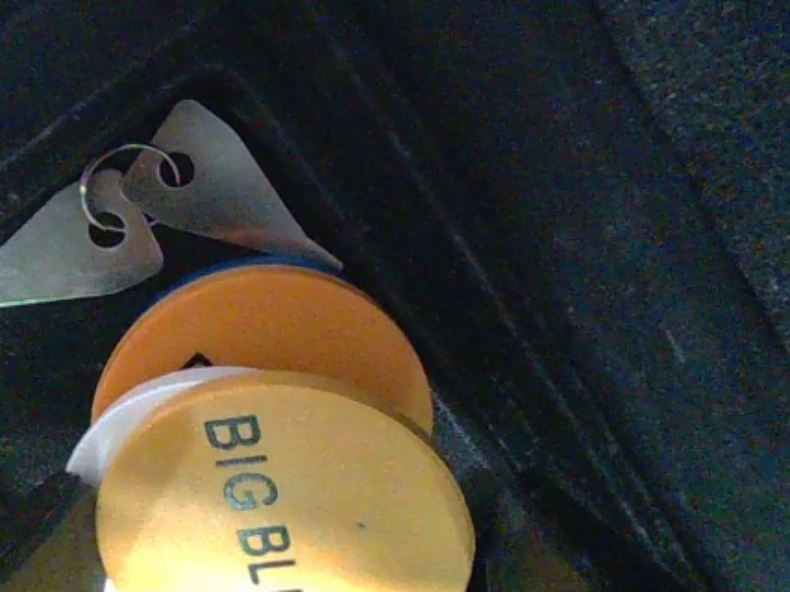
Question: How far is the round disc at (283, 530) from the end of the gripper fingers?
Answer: 8 millimetres

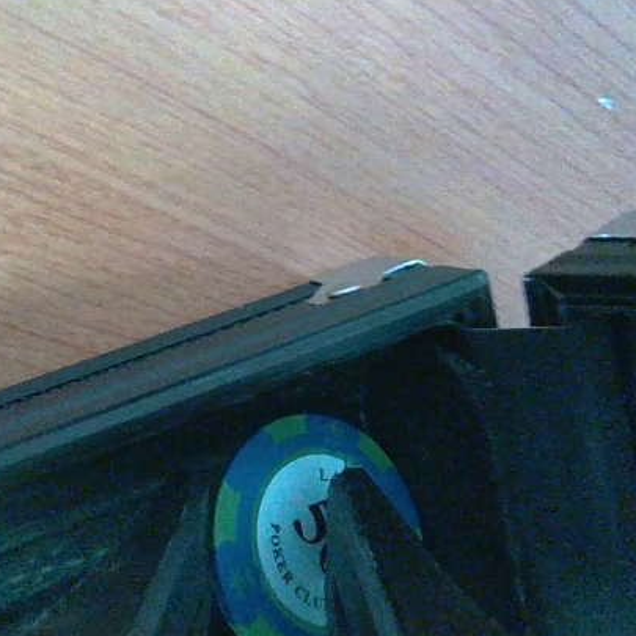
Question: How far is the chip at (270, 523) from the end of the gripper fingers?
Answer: 4 millimetres

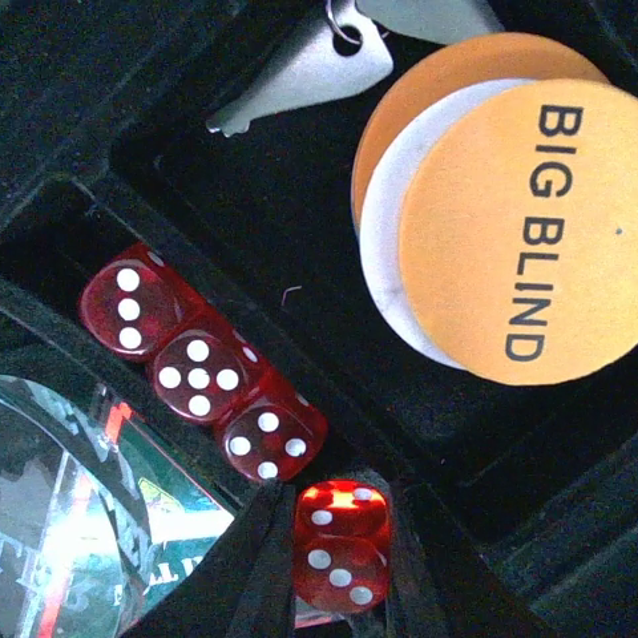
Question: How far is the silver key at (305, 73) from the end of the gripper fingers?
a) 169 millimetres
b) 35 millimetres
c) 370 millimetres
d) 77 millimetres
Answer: d)

